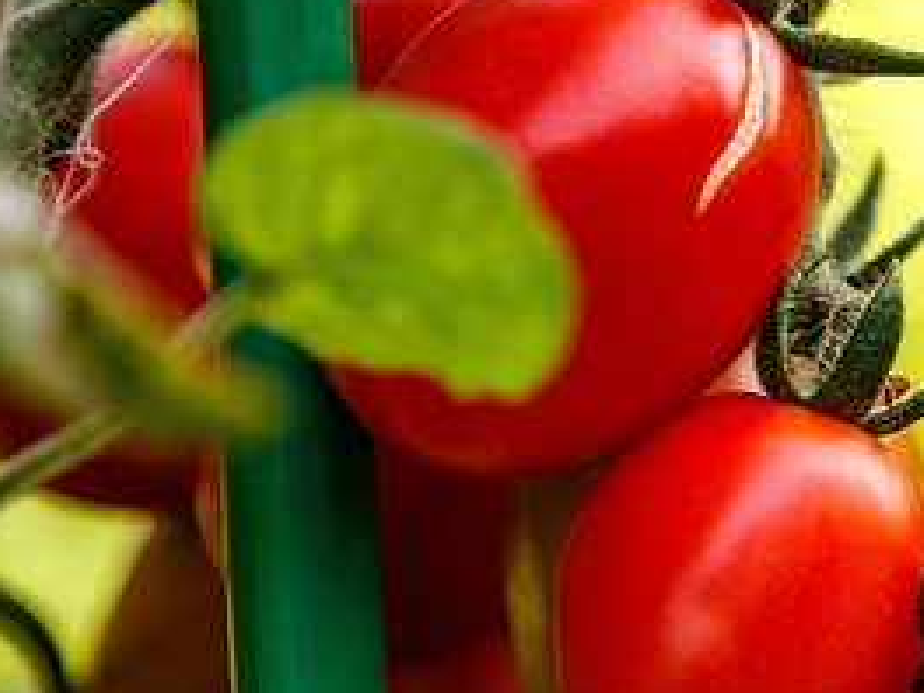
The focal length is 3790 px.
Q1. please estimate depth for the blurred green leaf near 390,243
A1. 12.0 in.

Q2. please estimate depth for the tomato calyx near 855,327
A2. 15.7 in.

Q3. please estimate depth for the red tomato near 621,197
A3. 14.9 in.

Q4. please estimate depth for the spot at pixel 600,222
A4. 15.0 in.

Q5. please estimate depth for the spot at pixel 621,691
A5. 15.4 in.

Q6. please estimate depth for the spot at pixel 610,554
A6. 15.5 in.

